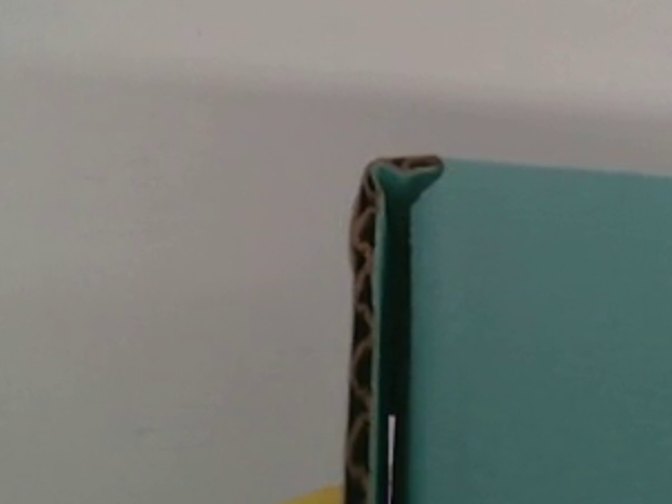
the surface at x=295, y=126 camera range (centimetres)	25
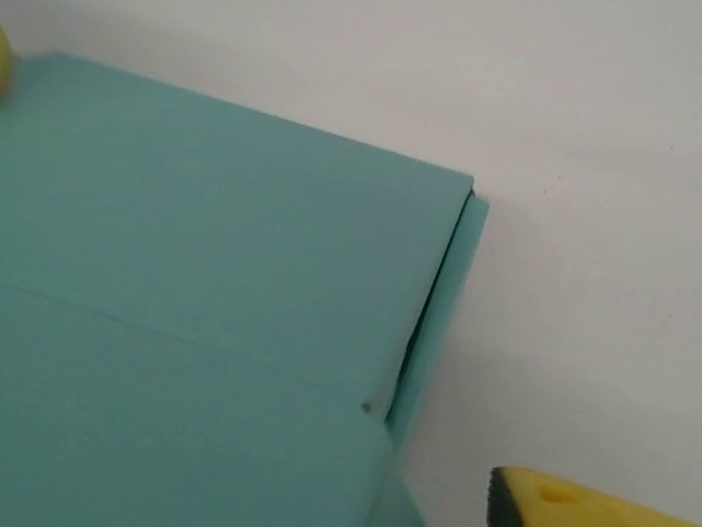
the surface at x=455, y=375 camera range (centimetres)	17
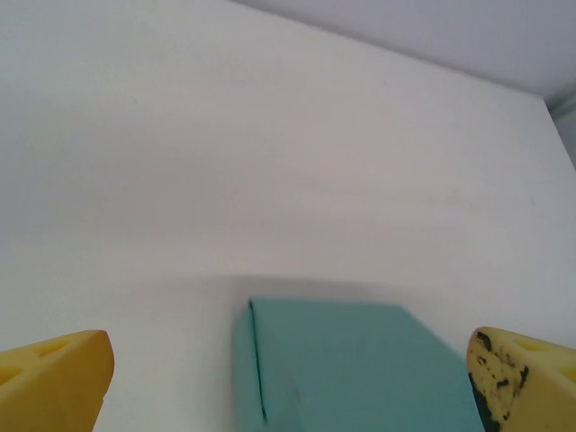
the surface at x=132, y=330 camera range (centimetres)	25
